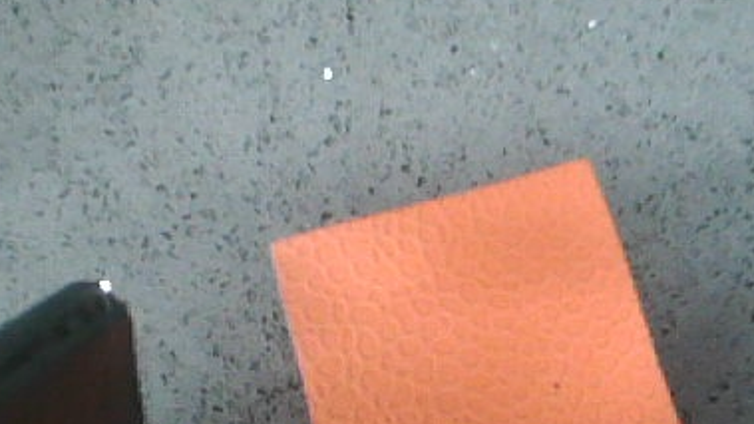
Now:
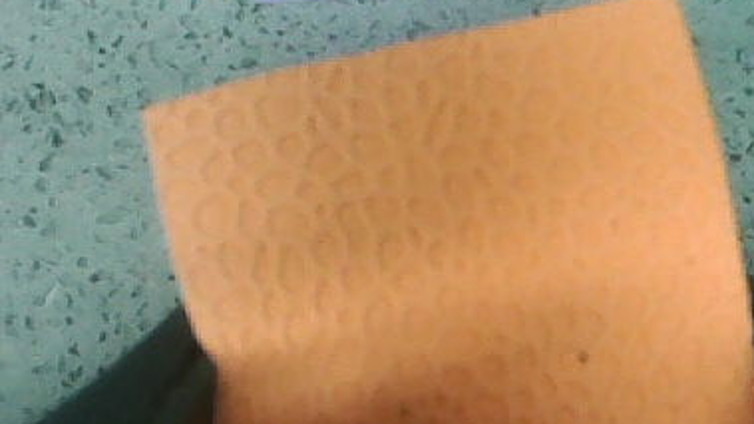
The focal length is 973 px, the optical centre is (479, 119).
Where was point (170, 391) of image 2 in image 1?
on the gripper
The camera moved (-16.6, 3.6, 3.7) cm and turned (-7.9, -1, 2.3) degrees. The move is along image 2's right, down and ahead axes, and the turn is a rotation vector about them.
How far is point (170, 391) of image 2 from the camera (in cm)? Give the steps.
In image 1: it moves with the camera, so can't triangulate
Depth by eye: about 8.7 cm
